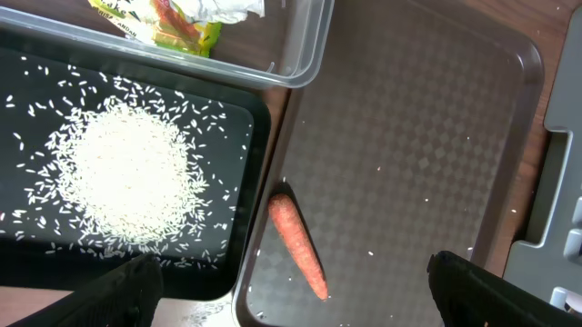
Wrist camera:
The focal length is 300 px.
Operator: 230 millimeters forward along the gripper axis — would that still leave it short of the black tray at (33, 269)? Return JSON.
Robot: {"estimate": false}
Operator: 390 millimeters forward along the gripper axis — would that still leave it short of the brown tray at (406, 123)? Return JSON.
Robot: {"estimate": false}
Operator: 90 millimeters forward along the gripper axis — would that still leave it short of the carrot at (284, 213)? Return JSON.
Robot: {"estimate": true}
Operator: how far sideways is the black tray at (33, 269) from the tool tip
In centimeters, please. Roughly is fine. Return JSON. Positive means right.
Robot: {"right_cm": -22}
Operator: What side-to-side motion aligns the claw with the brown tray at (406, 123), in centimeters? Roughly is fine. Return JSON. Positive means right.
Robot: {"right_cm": 13}
